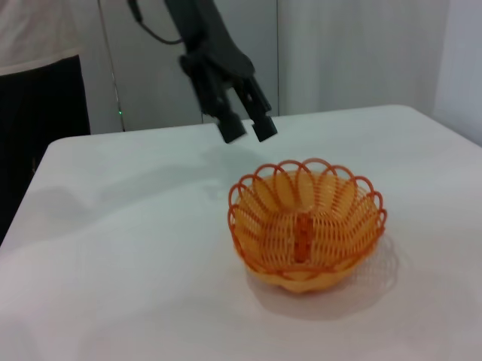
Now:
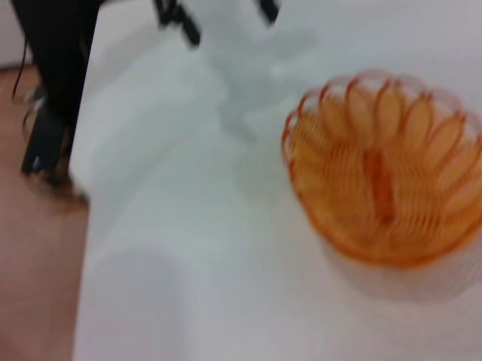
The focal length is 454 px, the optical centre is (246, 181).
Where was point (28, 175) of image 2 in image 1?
out of view
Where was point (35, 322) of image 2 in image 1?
out of view
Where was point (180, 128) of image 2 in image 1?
[105, 271]
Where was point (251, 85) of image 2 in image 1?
[187, 229]
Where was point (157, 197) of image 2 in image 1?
[63, 348]
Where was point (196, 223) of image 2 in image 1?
out of view
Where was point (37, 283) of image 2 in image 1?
out of view
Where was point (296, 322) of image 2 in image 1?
out of view
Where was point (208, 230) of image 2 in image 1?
out of view
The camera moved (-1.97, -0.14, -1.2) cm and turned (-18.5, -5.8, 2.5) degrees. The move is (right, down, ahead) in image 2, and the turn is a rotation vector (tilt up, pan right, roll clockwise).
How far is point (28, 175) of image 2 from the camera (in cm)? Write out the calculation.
In image 1: out of view, so can't triangulate
Estimated depth ≈ 153.1 cm
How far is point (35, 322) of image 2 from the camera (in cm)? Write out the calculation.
In image 1: out of view, so can't triangulate
Estimated depth ≈ 118.7 cm
